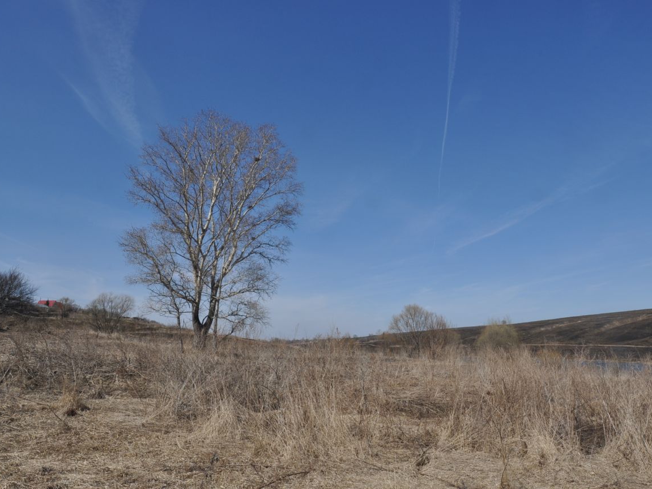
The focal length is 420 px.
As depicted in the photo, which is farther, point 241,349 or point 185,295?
point 185,295

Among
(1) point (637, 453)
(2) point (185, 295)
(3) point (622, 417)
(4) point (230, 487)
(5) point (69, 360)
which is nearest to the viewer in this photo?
(4) point (230, 487)

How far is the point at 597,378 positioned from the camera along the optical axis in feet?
26.7

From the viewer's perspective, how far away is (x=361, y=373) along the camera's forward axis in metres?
6.75

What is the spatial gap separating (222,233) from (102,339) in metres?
5.83

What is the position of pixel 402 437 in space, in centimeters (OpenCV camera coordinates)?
(103, 259, 559)

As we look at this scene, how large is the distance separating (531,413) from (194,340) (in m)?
8.91

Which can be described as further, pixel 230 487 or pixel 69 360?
pixel 69 360

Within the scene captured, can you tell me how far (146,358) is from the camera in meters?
9.77

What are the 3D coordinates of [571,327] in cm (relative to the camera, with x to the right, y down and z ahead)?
(4042, 1363, 6754)

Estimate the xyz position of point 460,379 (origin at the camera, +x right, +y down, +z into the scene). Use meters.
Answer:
(3.00, 3.02, 9.24)

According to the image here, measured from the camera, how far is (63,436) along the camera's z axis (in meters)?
5.28

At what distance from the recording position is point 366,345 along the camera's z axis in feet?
61.2

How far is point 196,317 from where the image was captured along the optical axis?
658 inches

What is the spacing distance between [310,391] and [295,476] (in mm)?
1899

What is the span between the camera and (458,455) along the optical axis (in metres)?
5.00

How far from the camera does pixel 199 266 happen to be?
17.0m

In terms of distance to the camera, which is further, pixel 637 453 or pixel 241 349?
pixel 241 349

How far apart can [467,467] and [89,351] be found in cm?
855

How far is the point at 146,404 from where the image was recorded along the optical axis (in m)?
7.20

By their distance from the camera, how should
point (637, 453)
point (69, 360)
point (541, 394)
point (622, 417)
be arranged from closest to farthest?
point (637, 453) < point (622, 417) < point (541, 394) < point (69, 360)

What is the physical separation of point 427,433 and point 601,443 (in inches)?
97.7

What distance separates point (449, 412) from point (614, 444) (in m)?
2.21
